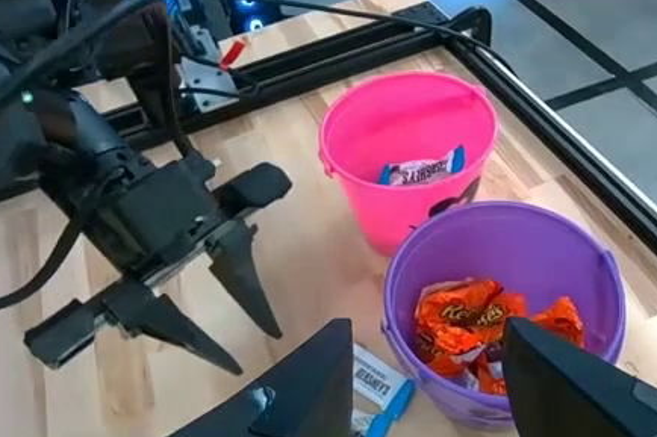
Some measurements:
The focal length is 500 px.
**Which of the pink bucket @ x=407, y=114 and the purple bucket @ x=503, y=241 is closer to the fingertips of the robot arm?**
purple bucket

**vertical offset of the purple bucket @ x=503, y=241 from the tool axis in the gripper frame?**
down by 2.3 inches

